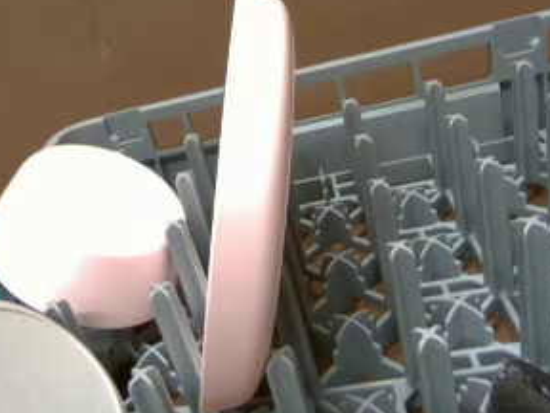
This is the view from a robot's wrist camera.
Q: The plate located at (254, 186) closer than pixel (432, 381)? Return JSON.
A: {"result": true}
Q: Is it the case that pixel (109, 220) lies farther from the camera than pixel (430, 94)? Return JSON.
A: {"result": false}
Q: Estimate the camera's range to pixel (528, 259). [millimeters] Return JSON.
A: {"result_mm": 272}
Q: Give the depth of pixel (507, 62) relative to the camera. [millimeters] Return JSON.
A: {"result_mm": 440}
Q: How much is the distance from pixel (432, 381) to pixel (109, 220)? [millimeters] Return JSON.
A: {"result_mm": 185}
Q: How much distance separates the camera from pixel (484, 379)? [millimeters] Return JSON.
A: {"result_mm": 304}
